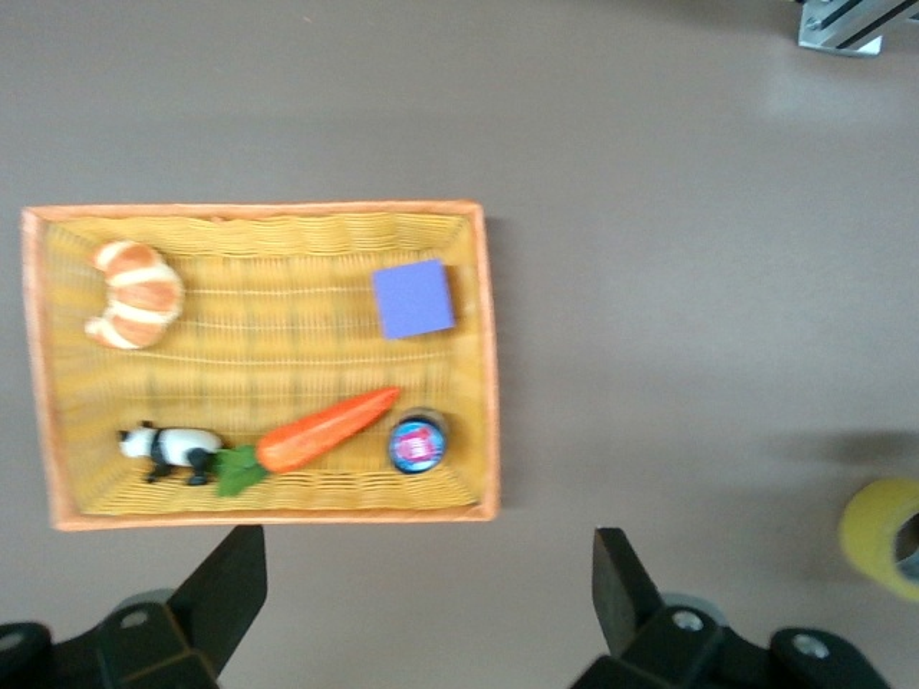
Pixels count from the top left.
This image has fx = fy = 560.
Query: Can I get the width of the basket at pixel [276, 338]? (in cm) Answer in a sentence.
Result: The basket at pixel [276, 338] measures 27.9 cm across.
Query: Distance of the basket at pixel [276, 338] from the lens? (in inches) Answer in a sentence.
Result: The basket at pixel [276, 338] sits 21.3 in from the camera.
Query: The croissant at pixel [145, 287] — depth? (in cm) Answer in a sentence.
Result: Seen from the camera, the croissant at pixel [145, 287] lies at a depth of 49.1 cm.
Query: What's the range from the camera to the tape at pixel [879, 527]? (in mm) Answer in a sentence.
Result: The range from the camera to the tape at pixel [879, 527] is 532 mm.
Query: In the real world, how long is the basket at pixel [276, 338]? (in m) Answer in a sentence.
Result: Taking its longest dimension, the basket at pixel [276, 338] measures about 0.401 m.
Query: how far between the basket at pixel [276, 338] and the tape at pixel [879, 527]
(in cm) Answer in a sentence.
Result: Measured point to point, the basket at pixel [276, 338] and the tape at pixel [879, 527] are 61.2 cm apart.
